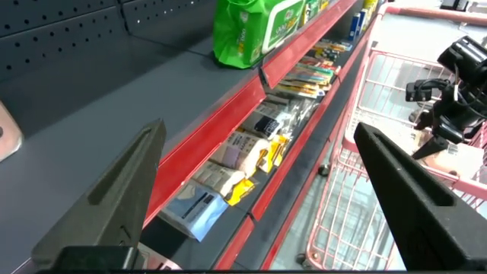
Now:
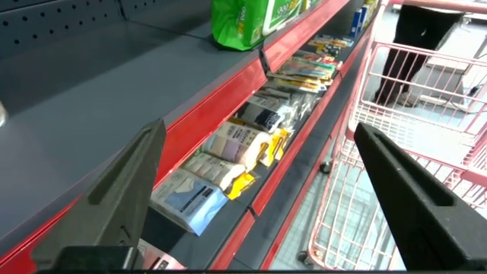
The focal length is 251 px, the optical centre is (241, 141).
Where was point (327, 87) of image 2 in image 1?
[325, 92]
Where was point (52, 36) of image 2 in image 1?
[60, 54]
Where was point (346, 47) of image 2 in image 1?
[345, 51]
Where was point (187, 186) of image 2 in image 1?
[189, 193]
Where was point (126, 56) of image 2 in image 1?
[131, 74]
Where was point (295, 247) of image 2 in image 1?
[294, 250]
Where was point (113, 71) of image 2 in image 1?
[119, 89]
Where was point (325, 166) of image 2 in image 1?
[323, 169]
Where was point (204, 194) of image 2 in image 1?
[205, 201]
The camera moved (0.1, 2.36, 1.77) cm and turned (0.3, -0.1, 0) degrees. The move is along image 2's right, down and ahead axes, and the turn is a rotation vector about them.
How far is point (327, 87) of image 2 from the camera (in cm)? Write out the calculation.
In image 1: (325, 92)
Lens distortion: small
Without the rotation = (325, 92) rotated by (-0.3, 0.1, 0) degrees = (325, 93)
Shift in y = 93 − 87 = 6 px, too small to triangulate
Estimated depth ≈ 106.7 cm
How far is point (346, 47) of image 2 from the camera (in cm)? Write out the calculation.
In image 1: (345, 51)
Lens distortion: small
Without the rotation = (345, 51) rotated by (-0.3, 0.1, 0) degrees = (345, 52)
Shift in y = 52 − 47 = 5 px, too small to triangulate
Estimated depth ≈ 130.0 cm
